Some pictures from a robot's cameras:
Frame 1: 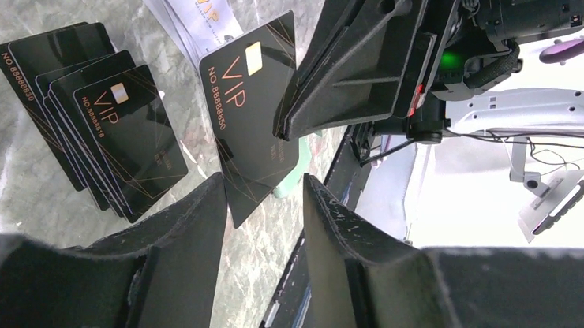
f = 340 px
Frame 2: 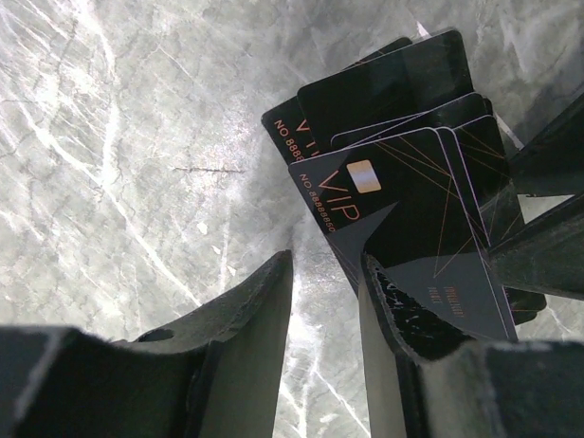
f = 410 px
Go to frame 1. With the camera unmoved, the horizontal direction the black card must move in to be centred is right.
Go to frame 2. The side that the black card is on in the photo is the right.
